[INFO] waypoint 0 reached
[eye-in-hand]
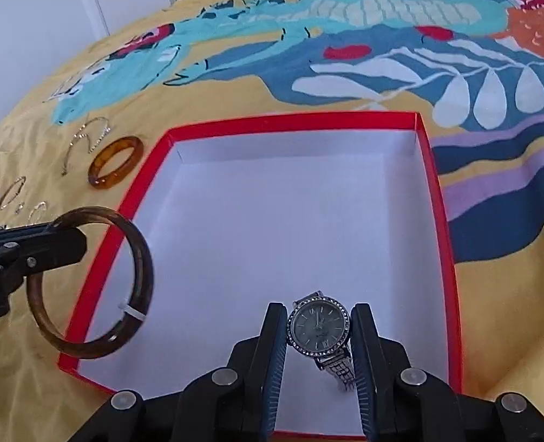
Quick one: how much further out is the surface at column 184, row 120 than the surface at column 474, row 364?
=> 0.218 m
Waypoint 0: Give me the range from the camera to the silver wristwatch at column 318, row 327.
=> 0.103 m
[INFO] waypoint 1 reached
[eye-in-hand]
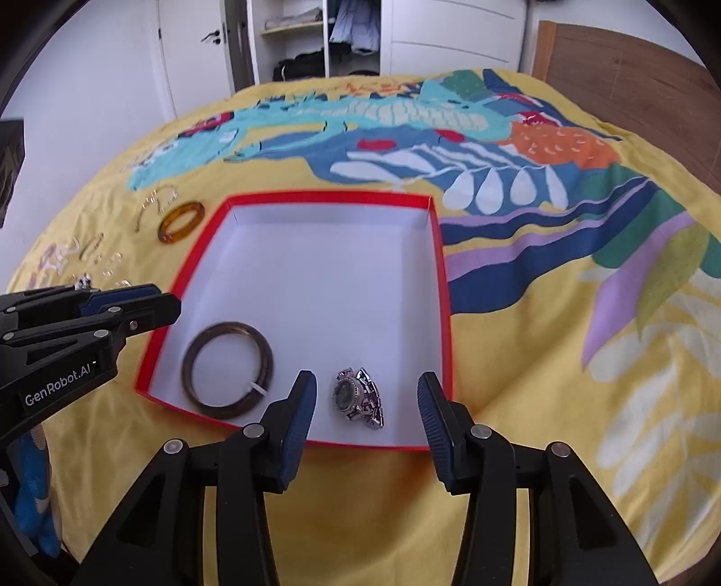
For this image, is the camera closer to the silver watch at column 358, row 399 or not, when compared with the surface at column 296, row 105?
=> yes
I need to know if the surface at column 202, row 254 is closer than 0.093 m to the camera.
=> no
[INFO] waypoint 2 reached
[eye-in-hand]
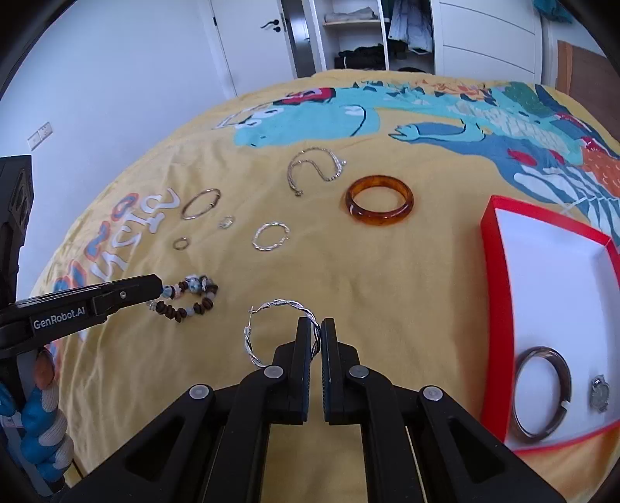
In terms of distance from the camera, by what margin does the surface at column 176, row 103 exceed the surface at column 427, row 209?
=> 1.130 m
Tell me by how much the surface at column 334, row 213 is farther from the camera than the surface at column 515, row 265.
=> 0.081 m
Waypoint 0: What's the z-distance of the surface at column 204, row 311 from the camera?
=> 0.197 m
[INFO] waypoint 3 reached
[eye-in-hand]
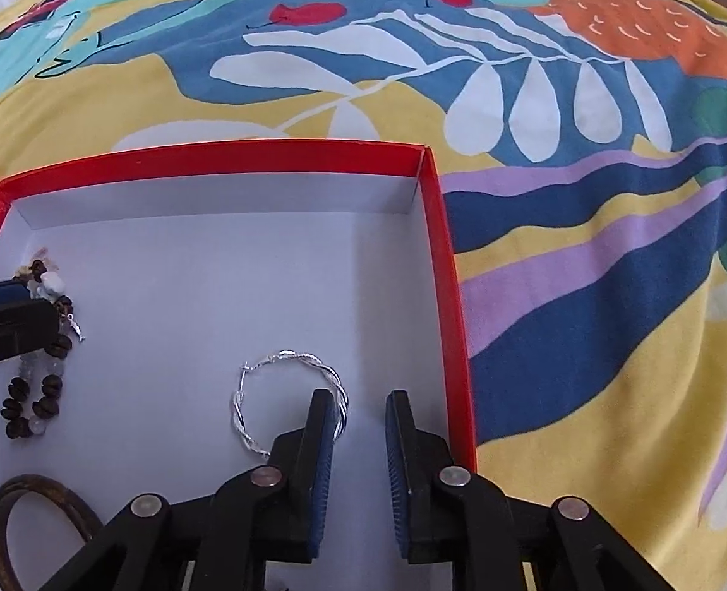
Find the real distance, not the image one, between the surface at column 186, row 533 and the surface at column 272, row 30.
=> 0.296 m
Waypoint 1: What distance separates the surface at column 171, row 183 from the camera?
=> 0.354 m
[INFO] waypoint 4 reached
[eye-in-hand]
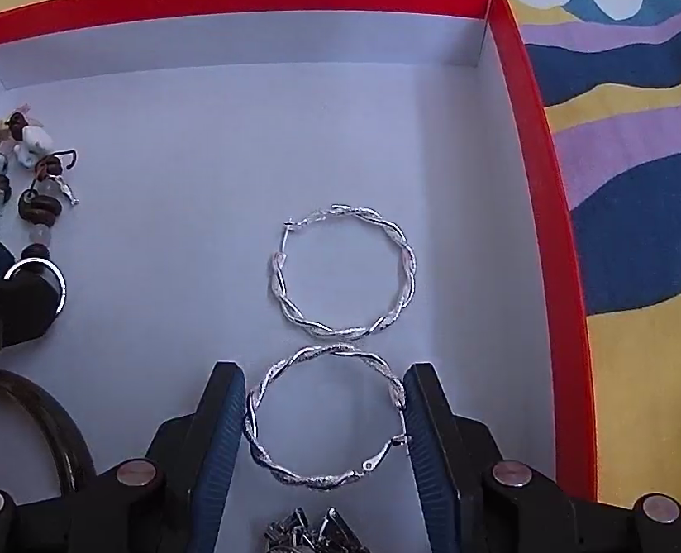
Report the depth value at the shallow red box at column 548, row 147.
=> 0.115 m
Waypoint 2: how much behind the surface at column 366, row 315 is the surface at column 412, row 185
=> 0.082 m
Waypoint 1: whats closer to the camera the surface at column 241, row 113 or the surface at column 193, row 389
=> the surface at column 193, row 389
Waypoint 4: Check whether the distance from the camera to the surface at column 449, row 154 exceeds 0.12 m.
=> yes
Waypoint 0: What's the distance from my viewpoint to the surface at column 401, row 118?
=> 0.217 m
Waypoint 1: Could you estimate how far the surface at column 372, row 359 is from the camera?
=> 0.189 m
